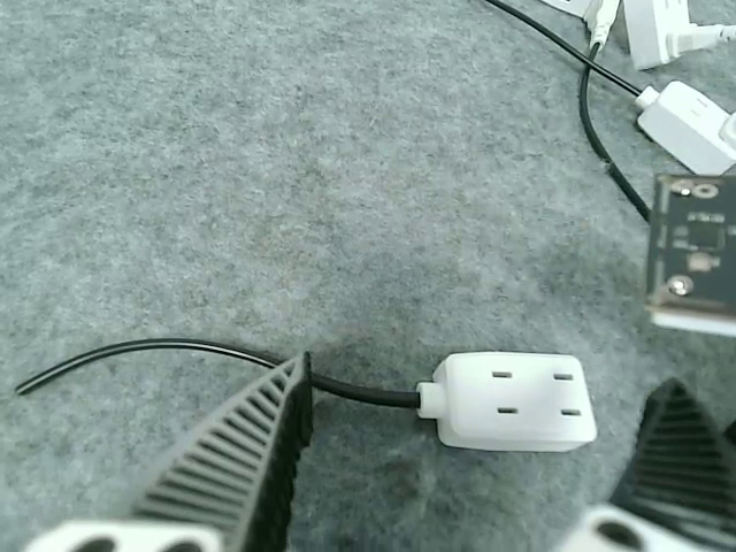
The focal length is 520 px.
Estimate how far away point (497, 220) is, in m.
0.228
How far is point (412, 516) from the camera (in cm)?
16.3
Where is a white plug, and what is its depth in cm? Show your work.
Location: (491, 401)
Edges: (421, 399), (590, 403)
Size in pixels = √((590 − 421)² + (403 − 399)²) = 169 px
Real size ≈ 5.6 cm
Distance = focal length × real size ÷ size in pixels = 520 × 5.6 ÷ 169 = 17.2 cm
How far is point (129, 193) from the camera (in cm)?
20.0
